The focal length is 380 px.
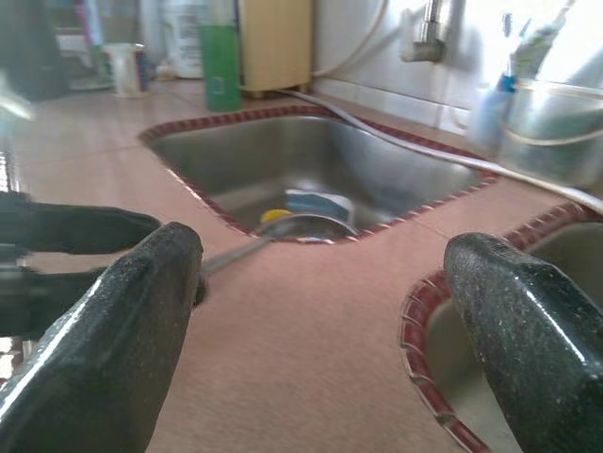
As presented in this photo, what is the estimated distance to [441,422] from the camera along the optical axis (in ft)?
0.55

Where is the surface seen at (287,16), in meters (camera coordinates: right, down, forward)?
(-0.024, -0.373, 0.686)

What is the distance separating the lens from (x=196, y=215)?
327 millimetres

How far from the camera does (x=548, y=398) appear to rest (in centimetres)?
6.2

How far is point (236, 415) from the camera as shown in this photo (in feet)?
0.55

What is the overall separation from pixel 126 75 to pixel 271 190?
0.35 meters

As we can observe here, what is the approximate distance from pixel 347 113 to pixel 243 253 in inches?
16.72

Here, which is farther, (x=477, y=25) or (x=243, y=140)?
(x=243, y=140)

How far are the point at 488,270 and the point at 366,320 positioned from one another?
0.15 metres

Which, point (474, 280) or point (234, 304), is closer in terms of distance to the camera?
point (474, 280)

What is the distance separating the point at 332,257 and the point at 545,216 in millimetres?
212

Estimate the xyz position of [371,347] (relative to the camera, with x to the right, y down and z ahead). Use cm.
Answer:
(3.8, 6.7, 20.2)

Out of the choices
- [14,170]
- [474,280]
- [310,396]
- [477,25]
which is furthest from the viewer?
[477,25]

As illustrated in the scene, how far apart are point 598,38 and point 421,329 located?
406 millimetres

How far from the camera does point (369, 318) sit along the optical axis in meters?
0.22

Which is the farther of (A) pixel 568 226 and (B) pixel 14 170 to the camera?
(B) pixel 14 170

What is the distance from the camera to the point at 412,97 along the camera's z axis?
0.61 meters

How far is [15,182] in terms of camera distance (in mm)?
388

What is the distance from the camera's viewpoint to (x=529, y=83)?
37.3cm

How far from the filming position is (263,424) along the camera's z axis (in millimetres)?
164

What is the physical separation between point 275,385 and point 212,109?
558 mm

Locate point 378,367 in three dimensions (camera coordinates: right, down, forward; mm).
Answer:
(39, 74, 191)

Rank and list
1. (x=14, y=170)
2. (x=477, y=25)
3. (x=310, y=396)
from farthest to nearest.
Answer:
(x=477, y=25)
(x=14, y=170)
(x=310, y=396)
